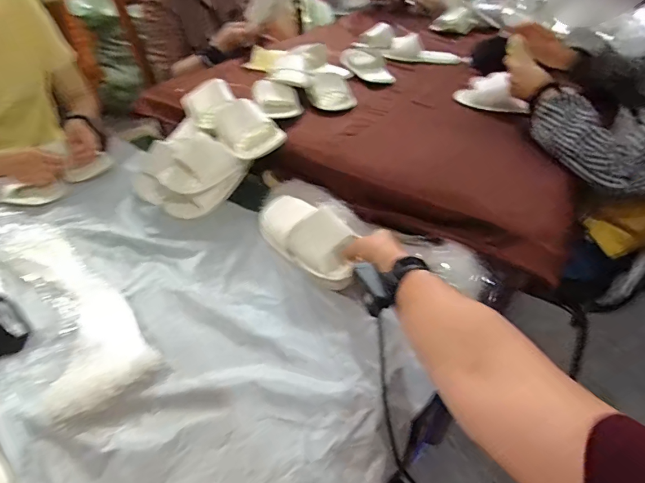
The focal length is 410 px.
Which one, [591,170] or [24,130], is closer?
[591,170]

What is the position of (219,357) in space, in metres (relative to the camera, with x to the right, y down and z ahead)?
(-0.142, 0.159, 0.551)

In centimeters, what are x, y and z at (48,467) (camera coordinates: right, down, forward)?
(-30.3, 25.1, 44.2)

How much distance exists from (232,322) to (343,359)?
170 millimetres

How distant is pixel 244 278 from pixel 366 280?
241 mm

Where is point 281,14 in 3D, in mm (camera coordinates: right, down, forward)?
(-206, -1124, 2009)

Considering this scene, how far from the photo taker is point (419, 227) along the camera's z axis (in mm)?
716

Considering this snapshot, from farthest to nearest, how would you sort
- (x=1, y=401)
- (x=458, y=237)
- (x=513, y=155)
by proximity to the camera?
(x=513, y=155)
(x=458, y=237)
(x=1, y=401)

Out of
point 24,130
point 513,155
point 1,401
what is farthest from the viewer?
point 24,130

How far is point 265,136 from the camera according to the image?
77.7 centimetres

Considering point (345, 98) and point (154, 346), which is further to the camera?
point (345, 98)

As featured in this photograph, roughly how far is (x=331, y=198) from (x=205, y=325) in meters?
0.33

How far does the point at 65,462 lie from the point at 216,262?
0.34 meters

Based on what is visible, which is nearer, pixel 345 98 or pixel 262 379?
pixel 262 379

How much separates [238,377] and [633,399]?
1.47m

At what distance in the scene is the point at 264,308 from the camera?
2.003ft

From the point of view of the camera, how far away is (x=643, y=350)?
1.32m

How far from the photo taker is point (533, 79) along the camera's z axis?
0.83 m

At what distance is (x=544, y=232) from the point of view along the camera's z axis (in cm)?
96.6

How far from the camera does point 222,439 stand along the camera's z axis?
1.572 ft

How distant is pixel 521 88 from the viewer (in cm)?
85.0

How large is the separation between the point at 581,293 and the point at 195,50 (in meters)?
1.33

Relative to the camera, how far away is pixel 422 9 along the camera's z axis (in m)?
1.58
